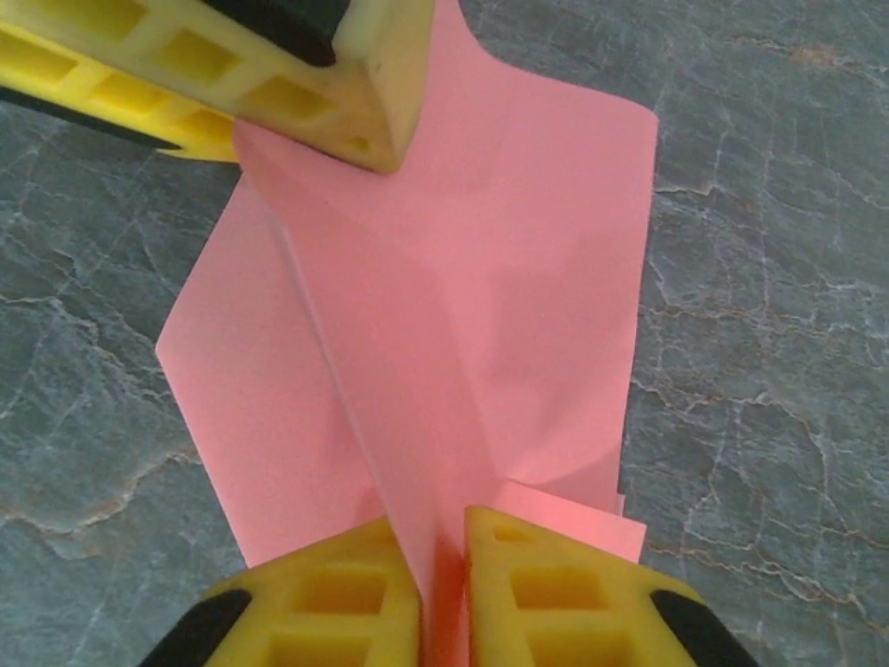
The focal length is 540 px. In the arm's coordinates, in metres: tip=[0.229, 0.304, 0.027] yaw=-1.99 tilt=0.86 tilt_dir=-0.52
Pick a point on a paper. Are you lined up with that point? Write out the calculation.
Paper: pixel (403, 346)
Spot straight below the gripper: (452, 533)
Error right in the image ≈ -0.009 m
Error up in the image ≈ 0.038 m
Image right, in the arm's axes = (cos(yaw), sin(yaw)) = (cos(-1.99), sin(-1.99)) = (-0.407, -0.913)
Image up, in the arm's axes = (-sin(yaw), cos(yaw)) = (0.913, -0.407)
Move = error right × image right + error up × image up = -0.009 × (-0.407, -0.913) + 0.038 × (0.913, -0.407) = (0.038, -0.007) m
New position = tip + move = (0.229, 0.304) + (0.038, -0.007) = (0.267, 0.297) m
Distance to move = √(0.038² + (-0.007)²) = 0.039 m
Lined up (within 0.02 m)? 0.039 ≥ 0.02, so no
